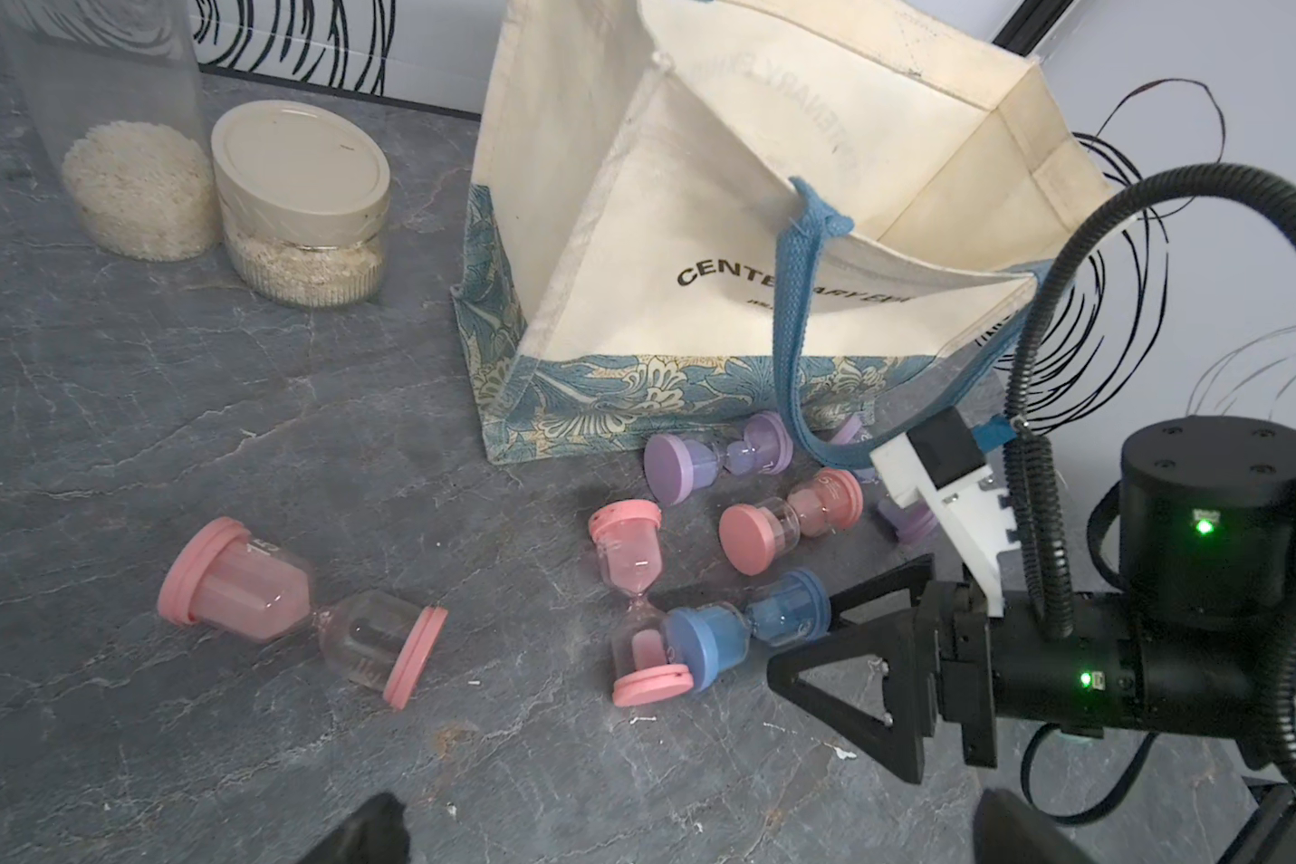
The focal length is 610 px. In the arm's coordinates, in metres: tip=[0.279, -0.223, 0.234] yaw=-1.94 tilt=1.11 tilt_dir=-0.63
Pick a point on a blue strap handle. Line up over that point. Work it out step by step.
Blue strap handle: pixel (792, 331)
Going straight down, the gripper lands at: (453, 860)
Error right in the picture ≈ 0.084 m
Error up in the picture ≈ 0.186 m
Picture right, in the arm's axes = (cos(yaw), sin(yaw)) = (cos(-1.94), sin(-1.94)) = (-0.361, -0.933)
Picture up, in the arm's axes = (-sin(yaw), cos(yaw)) = (0.933, -0.361)
Move = error right * picture right + error up * picture up = 0.084 * (-0.361, -0.933) + 0.186 * (0.933, -0.361) = (0.143, -0.146) m
New position = tip + move = (0.279, -0.223) + (0.143, -0.146) = (0.422, -0.369) m
Length of the move = sqrt(0.143^2 + (-0.146)^2) = 0.204 m
Lined up before moving (within 0.02 m)? 0.204 >= 0.02, so no
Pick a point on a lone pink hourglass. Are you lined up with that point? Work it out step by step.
Lone pink hourglass: pixel (299, 609)
Going straight down, the gripper lands at: (453, 860)
Error right in the picture ≈ -0.085 m
Error up in the picture ≈ 0.087 m
Picture right, in the arm's axes = (cos(yaw), sin(yaw)) = (cos(-1.94), sin(-1.94)) = (-0.361, -0.933)
Picture up, in the arm's axes = (-sin(yaw), cos(yaw)) = (0.933, -0.361)
Move = error right * picture right + error up * picture up = -0.085 * (-0.361, -0.933) + 0.087 * (0.933, -0.361) = (0.112, 0.048) m
New position = tip + move = (0.279, -0.223) + (0.112, 0.048) = (0.391, -0.175) m
Length of the move = sqrt(0.112^2 + 0.048^2) = 0.122 m
Lined up (within 0.02 m)? 0.122 >= 0.02, so no
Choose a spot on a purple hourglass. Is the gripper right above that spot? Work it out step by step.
Purple hourglass: pixel (714, 464)
Going straight down, the gripper lands at: (453, 860)
Error right in the picture ≈ 0.120 m
Error up in the picture ≈ 0.211 m
Picture right, in the arm's axes = (cos(yaw), sin(yaw)) = (cos(-1.94), sin(-1.94)) = (-0.361, -0.933)
Picture up, in the arm's axes = (-sin(yaw), cos(yaw)) = (0.933, -0.361)
Move = error right * picture right + error up * picture up = 0.120 * (-0.361, -0.933) + 0.211 * (0.933, -0.361) = (0.154, -0.188) m
New position = tip + move = (0.279, -0.223) + (0.154, -0.188) = (0.433, -0.411) m
Length of the move = sqrt(0.154^2 + (-0.188)^2) = 0.243 m
Lined up (within 0.02 m)? 0.243 >= 0.02, so no
